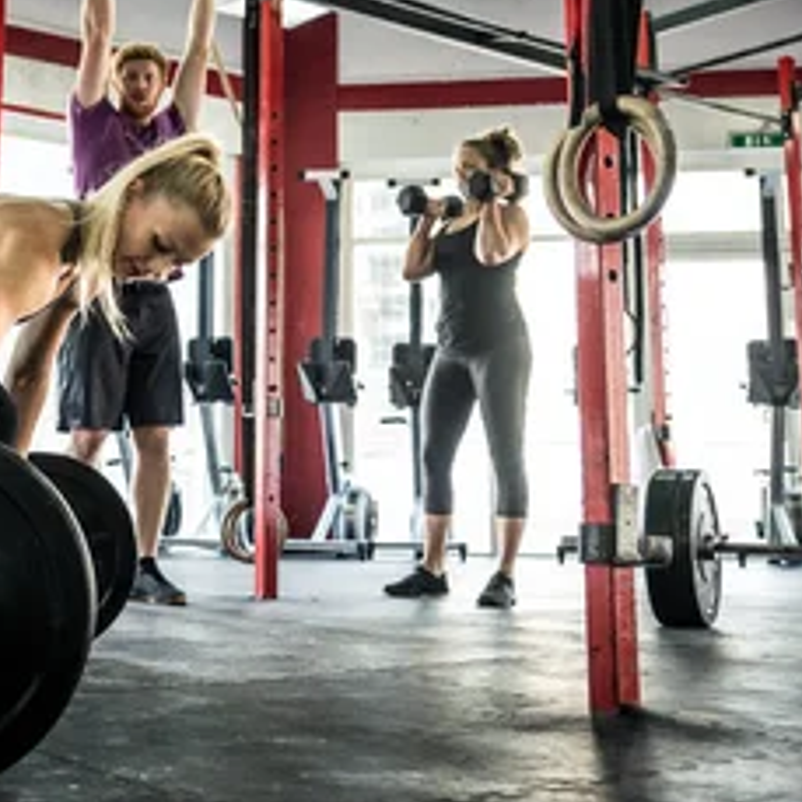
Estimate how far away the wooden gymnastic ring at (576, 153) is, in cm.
190.5
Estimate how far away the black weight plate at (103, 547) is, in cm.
205.7
